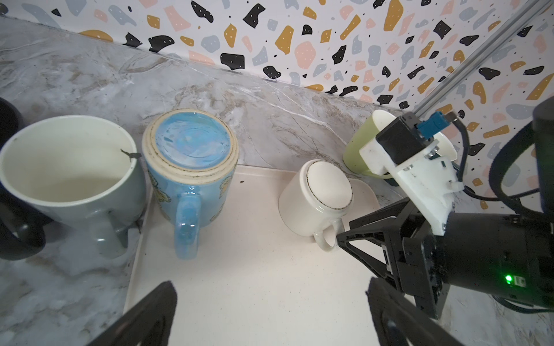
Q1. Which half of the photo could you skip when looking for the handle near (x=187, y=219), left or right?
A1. right

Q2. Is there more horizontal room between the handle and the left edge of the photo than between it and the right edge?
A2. no

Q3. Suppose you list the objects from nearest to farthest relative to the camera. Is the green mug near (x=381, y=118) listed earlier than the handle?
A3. no

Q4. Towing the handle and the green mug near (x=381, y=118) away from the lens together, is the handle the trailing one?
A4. yes

